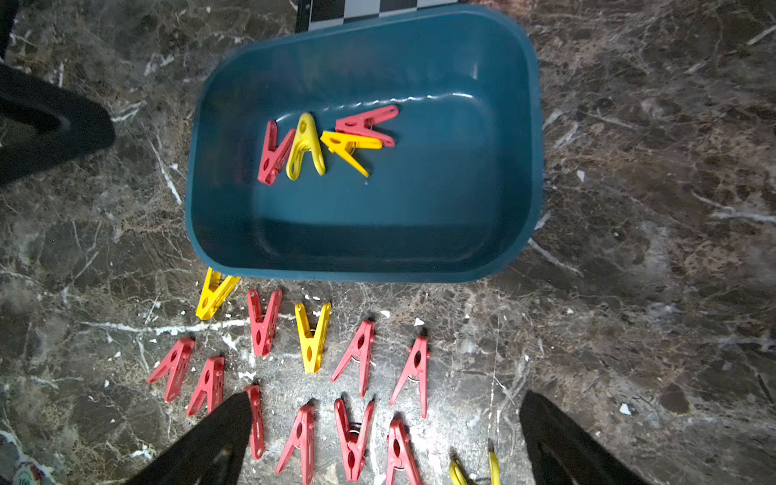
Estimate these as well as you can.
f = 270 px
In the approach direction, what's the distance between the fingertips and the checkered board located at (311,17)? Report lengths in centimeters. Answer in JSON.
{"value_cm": 24.1}

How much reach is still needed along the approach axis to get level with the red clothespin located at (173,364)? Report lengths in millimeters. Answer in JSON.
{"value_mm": 122}

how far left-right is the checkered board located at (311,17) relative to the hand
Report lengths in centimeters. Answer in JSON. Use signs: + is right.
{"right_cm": -6.7}

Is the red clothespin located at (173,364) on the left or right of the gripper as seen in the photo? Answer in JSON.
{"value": "left"}

